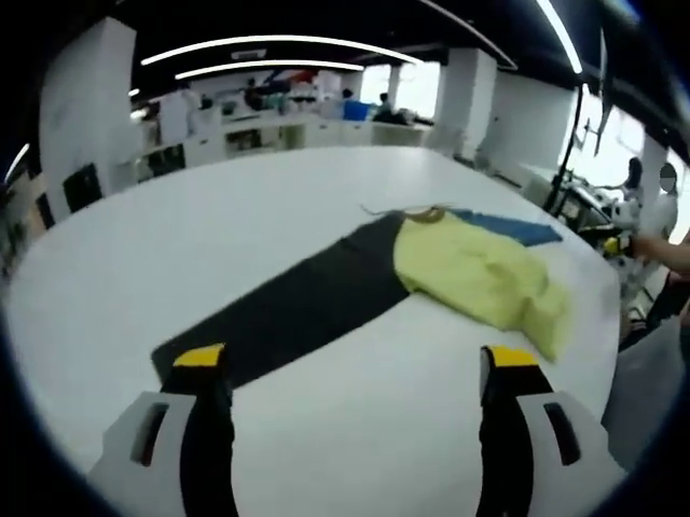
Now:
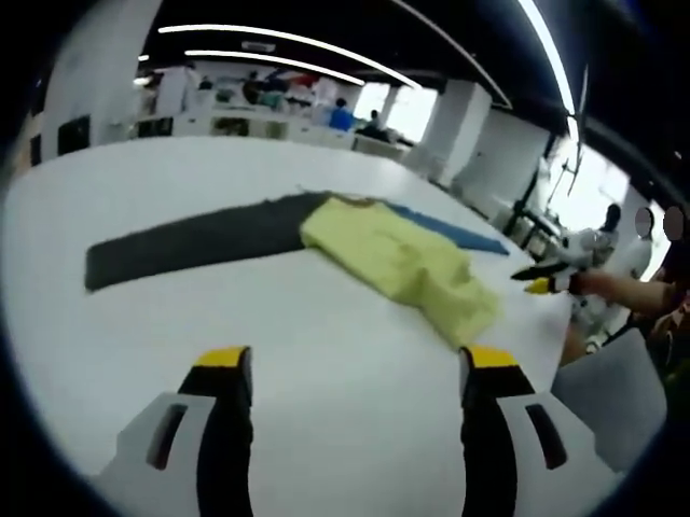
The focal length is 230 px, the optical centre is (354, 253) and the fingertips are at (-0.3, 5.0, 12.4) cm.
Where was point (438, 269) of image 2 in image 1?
[533, 289]
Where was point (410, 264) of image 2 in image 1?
[508, 289]
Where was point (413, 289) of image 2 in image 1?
[518, 316]
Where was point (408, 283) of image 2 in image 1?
[514, 313]
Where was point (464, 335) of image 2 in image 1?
[555, 347]
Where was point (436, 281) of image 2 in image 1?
[535, 303]
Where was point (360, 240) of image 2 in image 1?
[450, 268]
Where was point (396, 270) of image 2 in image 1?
[496, 297]
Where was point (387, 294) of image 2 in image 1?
[498, 328]
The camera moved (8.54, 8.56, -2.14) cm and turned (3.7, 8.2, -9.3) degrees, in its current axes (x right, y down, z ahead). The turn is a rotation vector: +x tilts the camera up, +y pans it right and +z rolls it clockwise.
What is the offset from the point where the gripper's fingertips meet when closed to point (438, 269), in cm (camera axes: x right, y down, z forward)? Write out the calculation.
Match in image 1: (533, 289)
Lens distortion: too large to triangulate
Depth by eye: about 29.9 cm
Right of the camera: about 11.5 cm
Down from the camera: about 2.3 cm
From the fingertips = (right, down, depth) - fingertips = (11.5, 2.3, 29.9) - (-0.3, 5.0, 12.4) = (11.8, -2.7, 17.5) cm
Between the fingers? no
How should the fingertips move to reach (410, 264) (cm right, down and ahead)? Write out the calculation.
Match in image 1: (508, 289)
Lens distortion: too large to triangulate
Depth by eye: about 30.6 cm
Right of the camera: about 7.7 cm
Down from the camera: about 1.5 cm
From the fingertips = (right, down, depth) - fingertips = (7.7, 1.5, 30.6) - (-0.3, 5.0, 12.4) = (8.0, -3.5, 18.2) cm
Between the fingers? no
